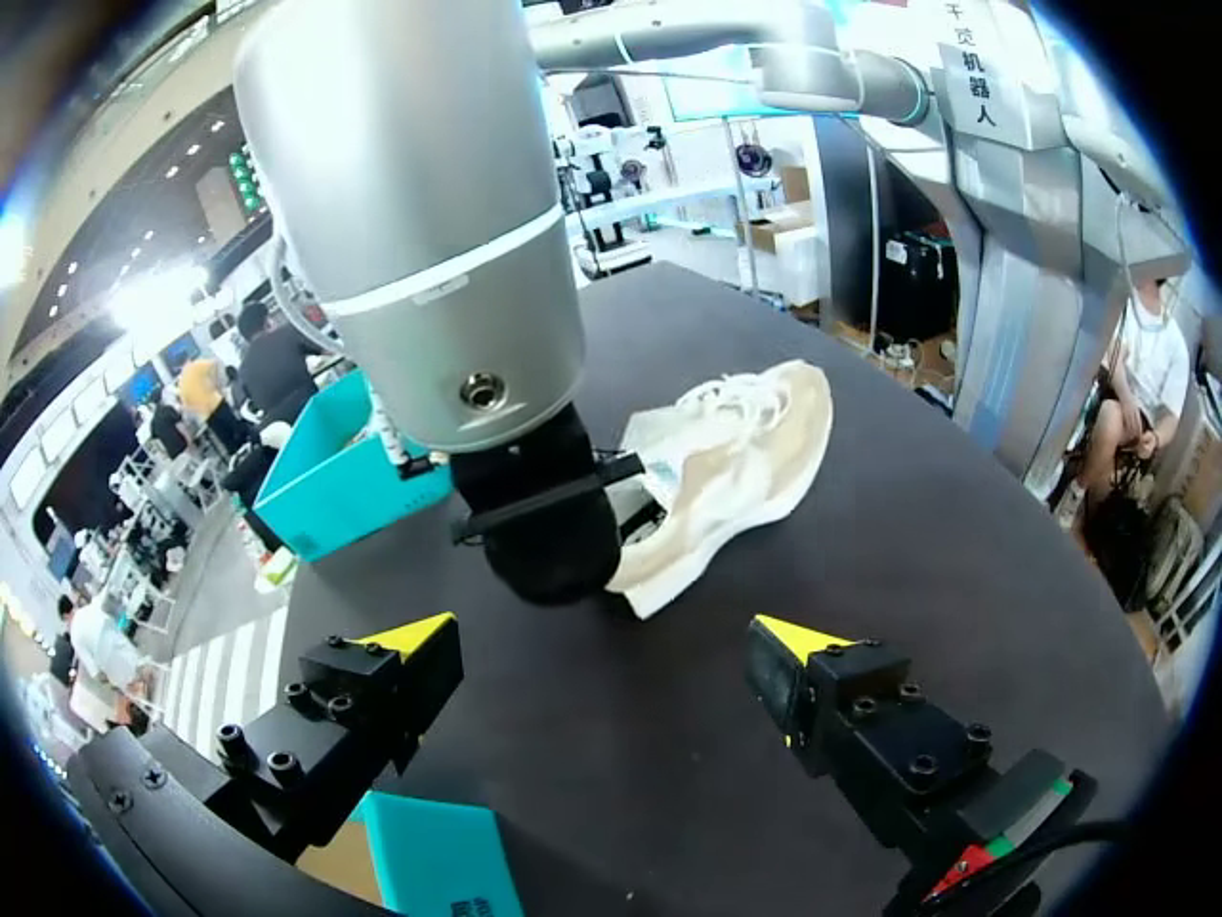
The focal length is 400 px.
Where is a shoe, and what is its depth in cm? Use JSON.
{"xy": [736, 470], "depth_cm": 29.9}
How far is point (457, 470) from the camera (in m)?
0.181
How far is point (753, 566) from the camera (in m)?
0.348
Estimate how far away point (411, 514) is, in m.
0.535
